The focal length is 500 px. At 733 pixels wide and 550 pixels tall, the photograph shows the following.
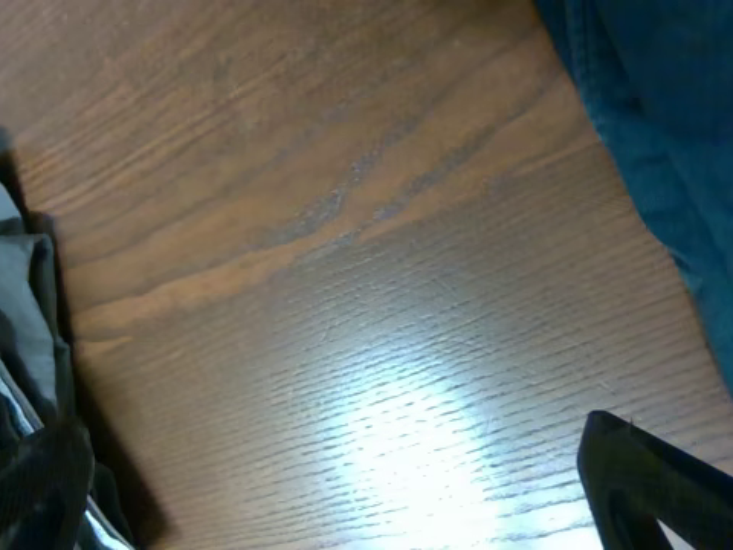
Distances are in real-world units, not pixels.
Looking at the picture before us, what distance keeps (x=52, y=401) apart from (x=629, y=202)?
306 mm

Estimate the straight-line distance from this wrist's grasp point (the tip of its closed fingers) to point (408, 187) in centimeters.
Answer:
14.8

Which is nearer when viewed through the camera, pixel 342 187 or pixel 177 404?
pixel 342 187

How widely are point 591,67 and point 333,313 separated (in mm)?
148

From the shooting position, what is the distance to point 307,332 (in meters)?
0.24

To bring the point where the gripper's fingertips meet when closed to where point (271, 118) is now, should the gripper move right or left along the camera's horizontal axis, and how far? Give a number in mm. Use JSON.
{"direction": "left", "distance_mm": 37}

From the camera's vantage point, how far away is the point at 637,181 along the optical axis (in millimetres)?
199

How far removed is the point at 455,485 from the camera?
0.25 meters

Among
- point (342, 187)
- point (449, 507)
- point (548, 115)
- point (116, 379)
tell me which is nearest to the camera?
point (548, 115)

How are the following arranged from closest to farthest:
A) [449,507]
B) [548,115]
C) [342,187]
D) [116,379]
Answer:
1. [548,115]
2. [342,187]
3. [449,507]
4. [116,379]

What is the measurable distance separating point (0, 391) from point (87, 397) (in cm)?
4.5

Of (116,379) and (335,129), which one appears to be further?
(116,379)

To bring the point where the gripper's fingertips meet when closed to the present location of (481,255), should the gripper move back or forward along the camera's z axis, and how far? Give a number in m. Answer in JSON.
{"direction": "forward", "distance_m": 0.127}

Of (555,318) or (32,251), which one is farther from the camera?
(32,251)

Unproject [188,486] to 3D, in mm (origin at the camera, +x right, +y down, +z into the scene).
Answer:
(-103, 122, 279)

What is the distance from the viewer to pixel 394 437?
24.7cm

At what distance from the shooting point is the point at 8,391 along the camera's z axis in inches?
10.17

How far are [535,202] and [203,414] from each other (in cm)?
20.0

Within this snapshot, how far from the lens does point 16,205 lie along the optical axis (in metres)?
0.26

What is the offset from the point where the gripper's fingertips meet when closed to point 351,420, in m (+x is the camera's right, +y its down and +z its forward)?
(-0.001, 0.039, 0.155)

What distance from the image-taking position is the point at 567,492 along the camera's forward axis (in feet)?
0.77

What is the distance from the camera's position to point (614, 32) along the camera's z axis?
184 mm

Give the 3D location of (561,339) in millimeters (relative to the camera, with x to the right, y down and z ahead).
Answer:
(84, 28, 222)

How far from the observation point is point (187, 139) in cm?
23.5

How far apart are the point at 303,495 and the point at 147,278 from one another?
0.14 meters

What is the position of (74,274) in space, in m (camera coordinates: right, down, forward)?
(-0.163, 0.000, 0.264)

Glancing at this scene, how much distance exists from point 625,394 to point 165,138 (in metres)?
0.24
